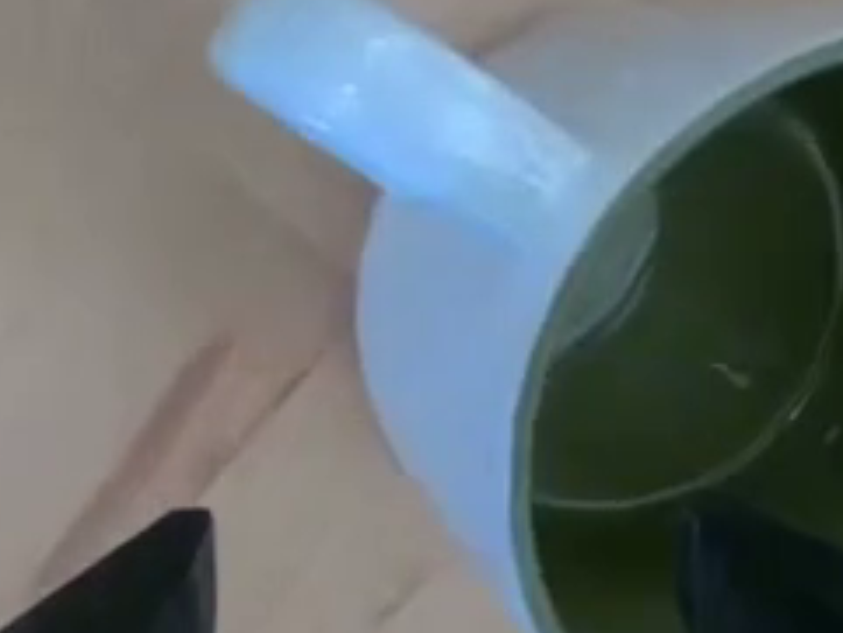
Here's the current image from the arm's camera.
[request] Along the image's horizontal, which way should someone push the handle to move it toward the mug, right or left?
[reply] Right.
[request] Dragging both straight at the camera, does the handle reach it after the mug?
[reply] No.
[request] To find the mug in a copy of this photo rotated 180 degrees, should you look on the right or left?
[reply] Left.
